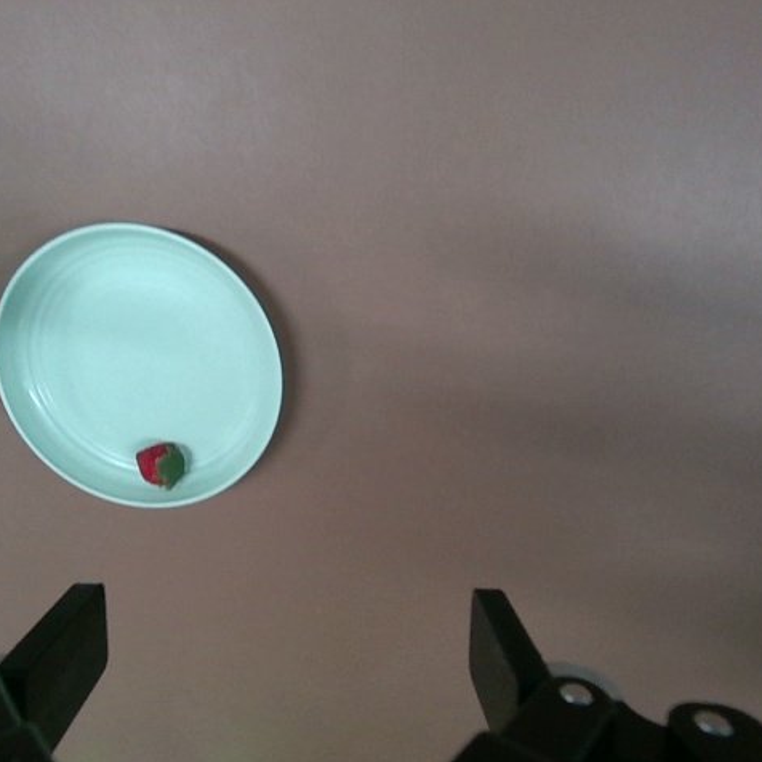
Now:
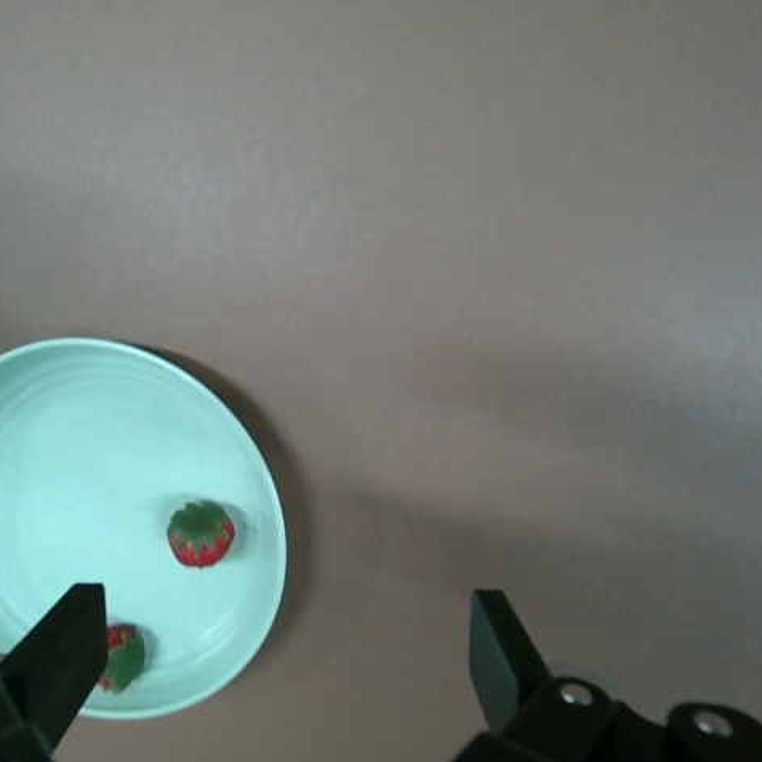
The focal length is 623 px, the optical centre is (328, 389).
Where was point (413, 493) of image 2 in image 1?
[370, 320]
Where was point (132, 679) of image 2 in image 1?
[177, 479]
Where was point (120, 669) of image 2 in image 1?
[169, 470]
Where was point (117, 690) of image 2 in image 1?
[168, 487]
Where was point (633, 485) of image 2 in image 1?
[528, 297]
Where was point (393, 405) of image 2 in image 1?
[349, 254]
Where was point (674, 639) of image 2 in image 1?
[563, 405]
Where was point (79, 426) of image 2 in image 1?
[111, 296]
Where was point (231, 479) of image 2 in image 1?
[234, 323]
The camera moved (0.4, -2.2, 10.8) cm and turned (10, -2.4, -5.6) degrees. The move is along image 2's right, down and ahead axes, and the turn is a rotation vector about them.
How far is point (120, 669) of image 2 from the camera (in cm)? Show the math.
In image 1: (169, 470)
Lens distortion: small
Corrected for the turn = (169, 470) rotated by (-10, 2.4, 5.6) degrees = (179, 567)
Shift in y = 567 − 669 = -102 px
Pixels from centre = 567 − 389 = 178 px
Depth = (focal length × move down − pixels from centre × move ahead) ÷ shift = (623 × (-2.2) − 178 × 10.8) ÷ (-102) = (-1370.6 − 1922.4) ÷ (-102) = -3293 ÷ (-102) = 32.3 cm
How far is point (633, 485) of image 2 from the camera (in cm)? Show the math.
In image 1: (528, 297)
Lens distortion: small
Corrected for the turn = (528, 297) rotated by (-10, 2.4, 5.6) degrees = (558, 427)
Shift in x = 558 − 633 = -75 px
Pixels from centre = 558 − 328 = 230 px
Depth = (focal length × move right − pixels from centre × move ahead) ÷ shift = (623 × 0.4 − 230 × 10.8) ÷ (-75) = (249.2 − 2484) ÷ (-75) = -2234.8 ÷ (-75) = 29.8 cm
